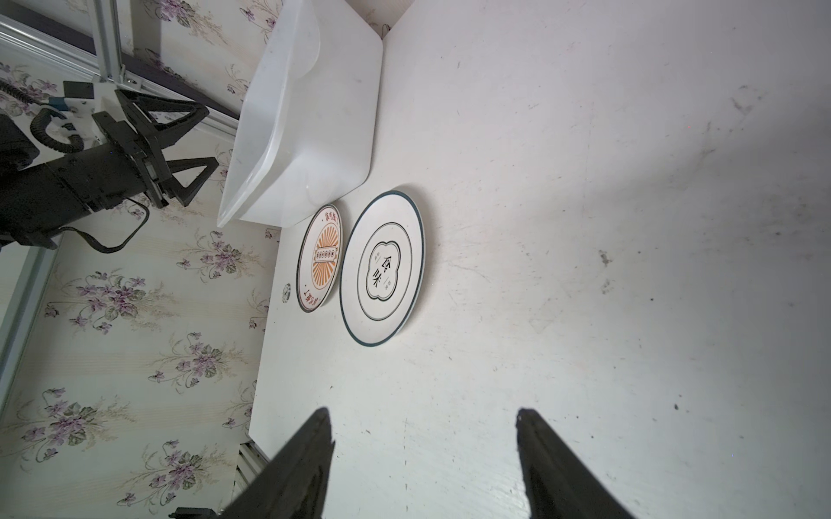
Operator: Horizontal alignment with the plastic bin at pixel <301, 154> requires moving which way, left or right?
Robot: left
Operator: Question for the scene: gripper goes 50 centimeters ahead in its facing direction — is the plastic bin still beyond it? Reply YES or NO.
Robot: NO
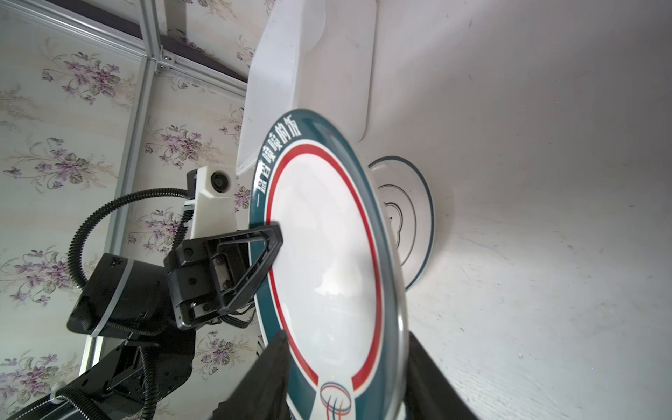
Operator: Question for the scene: gripper goes 7.2 centimeters ahead in its facing direction — is the teal-banded plate at pixel <330, 295> still beyond it? Reply YES or NO.
Robot: NO
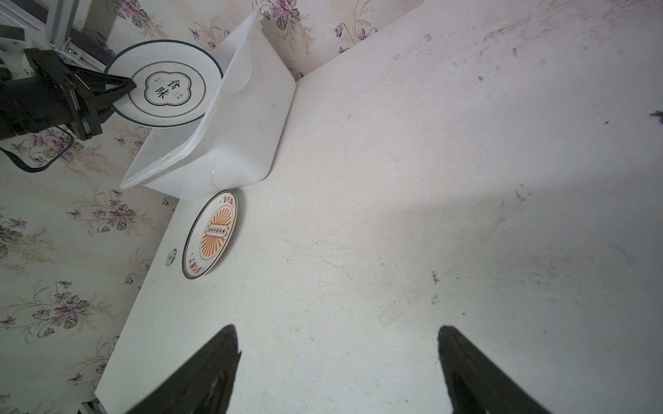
Operator: Question for the scene: gripper goes 20 centimeters ahead in its facing direction — is the plastic bin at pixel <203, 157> still beyond it? Reply YES or NO.
Robot: YES
